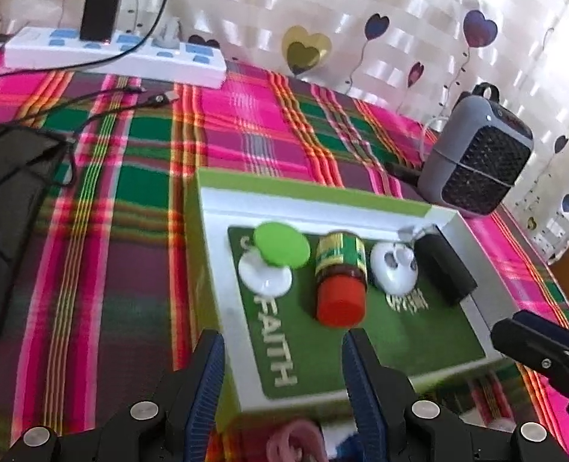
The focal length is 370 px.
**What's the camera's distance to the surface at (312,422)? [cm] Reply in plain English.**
15.7 cm, roughly.

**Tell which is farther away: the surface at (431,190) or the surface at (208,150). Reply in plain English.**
That would be the surface at (431,190).

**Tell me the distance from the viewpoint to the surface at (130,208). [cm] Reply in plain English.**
I'd say 21.9 cm.

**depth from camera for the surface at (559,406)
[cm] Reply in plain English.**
23.8 cm, roughly.

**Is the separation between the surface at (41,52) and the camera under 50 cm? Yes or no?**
Yes

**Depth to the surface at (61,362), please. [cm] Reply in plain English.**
Roughly 13.9 cm from the viewpoint.

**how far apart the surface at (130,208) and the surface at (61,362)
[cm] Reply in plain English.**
About 10.9 cm apart.

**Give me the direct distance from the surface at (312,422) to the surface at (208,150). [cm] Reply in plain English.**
The distance is about 21.9 cm.

